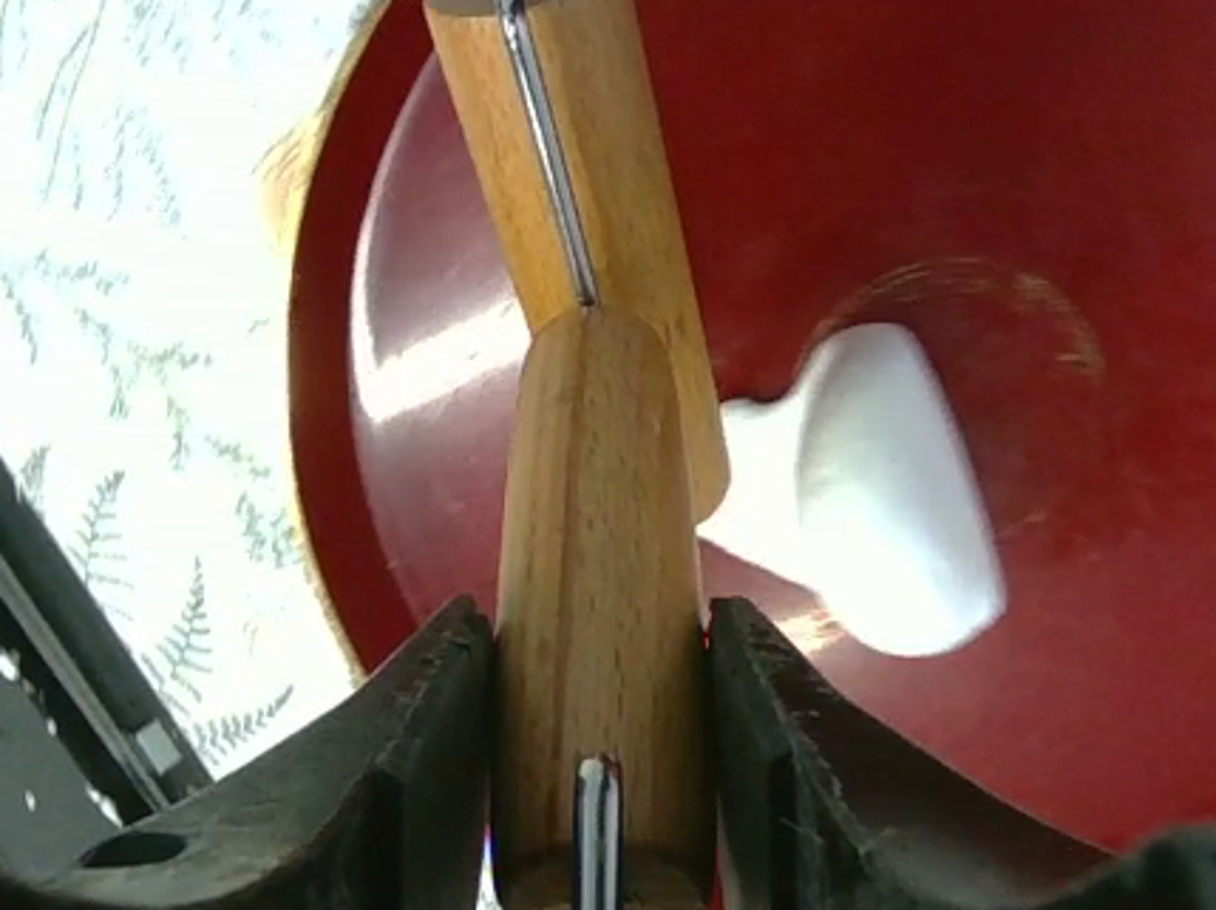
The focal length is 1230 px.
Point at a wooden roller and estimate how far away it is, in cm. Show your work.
Location: (599, 605)
Edge pixels: (497, 612), (698, 612)
Span in pixels = 698 − 497 = 201 px
Actual span ≈ 2.3 cm
Distance from the camera = focal length × actual span ÷ span in pixels = 1230 × 2.3 ÷ 201 = 14.1 cm
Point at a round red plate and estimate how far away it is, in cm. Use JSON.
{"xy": [1183, 94], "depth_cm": 25.7}
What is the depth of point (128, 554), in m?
0.318
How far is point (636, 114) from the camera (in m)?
0.180
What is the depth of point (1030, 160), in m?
0.264
